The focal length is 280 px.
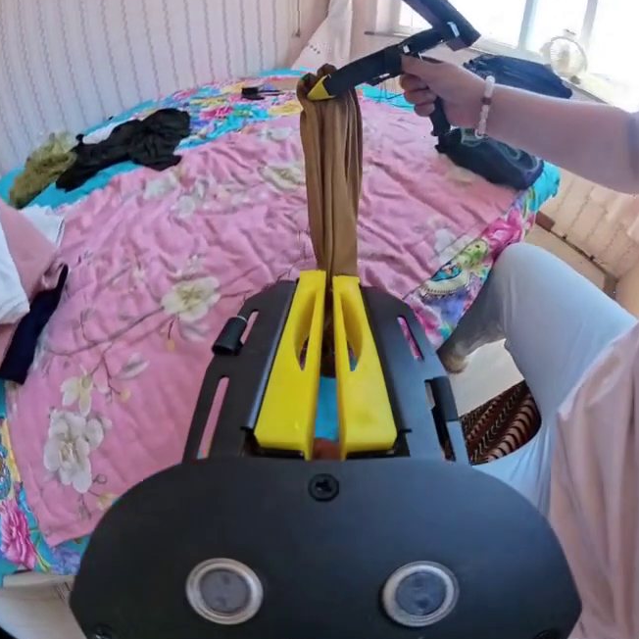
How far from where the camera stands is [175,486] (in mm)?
51

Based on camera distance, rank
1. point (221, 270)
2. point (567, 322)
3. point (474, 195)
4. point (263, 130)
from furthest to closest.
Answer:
point (263, 130) > point (474, 195) > point (221, 270) > point (567, 322)

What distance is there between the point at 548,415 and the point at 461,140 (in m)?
0.766

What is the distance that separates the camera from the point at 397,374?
7.9 cm

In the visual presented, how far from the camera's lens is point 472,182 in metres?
0.664

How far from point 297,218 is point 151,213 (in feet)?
1.280

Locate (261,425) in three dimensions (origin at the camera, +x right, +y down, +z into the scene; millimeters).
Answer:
(-15, 28, 69)

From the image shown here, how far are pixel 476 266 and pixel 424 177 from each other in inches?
12.03

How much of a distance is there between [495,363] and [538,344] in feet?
2.516

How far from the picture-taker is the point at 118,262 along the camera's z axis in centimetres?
50.3

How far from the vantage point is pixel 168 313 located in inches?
17.32

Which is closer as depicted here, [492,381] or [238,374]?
[238,374]

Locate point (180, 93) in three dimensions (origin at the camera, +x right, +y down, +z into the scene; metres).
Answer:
(-1.009, -1.503, 1.342)

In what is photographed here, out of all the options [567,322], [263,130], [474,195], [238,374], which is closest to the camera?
[238,374]

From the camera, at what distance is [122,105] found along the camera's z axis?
124.9cm

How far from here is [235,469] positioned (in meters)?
0.055

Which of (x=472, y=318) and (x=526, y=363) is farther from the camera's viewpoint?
(x=472, y=318)

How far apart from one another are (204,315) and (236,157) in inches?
22.26

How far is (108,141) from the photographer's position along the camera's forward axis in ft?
2.792

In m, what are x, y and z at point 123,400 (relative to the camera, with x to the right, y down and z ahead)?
(-0.298, 0.134, 0.360)

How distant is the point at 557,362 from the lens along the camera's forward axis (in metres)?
0.337

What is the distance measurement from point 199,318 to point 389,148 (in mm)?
781

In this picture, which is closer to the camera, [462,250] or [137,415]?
[137,415]
